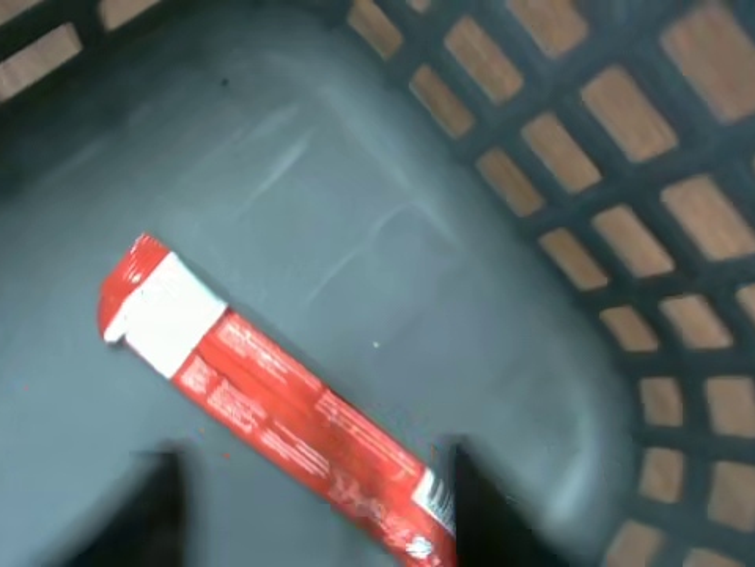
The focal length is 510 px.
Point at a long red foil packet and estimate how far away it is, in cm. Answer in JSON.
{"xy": [268, 402], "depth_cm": 16.1}
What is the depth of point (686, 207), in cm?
13.3
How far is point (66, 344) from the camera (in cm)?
15.0
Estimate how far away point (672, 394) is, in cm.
16.8
